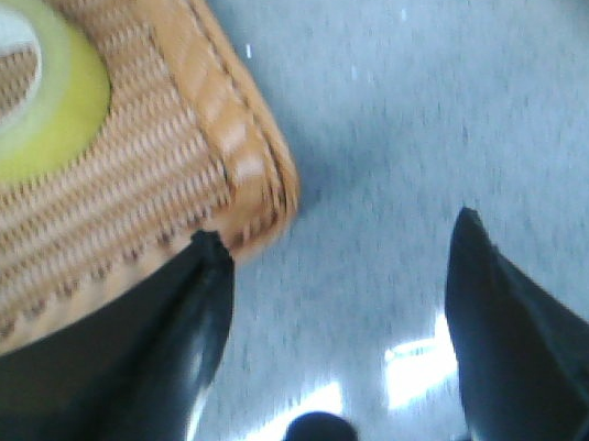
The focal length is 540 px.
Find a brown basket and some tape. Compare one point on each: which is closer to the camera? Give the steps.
Brown basket: at (188, 155), depth: about 33.2 cm
Tape: at (54, 121), depth: about 28.7 cm
Compare the depths: 28.7 < 33.2
Closer to the camera: tape
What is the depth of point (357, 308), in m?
0.319
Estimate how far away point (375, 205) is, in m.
0.334
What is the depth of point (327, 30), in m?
0.365
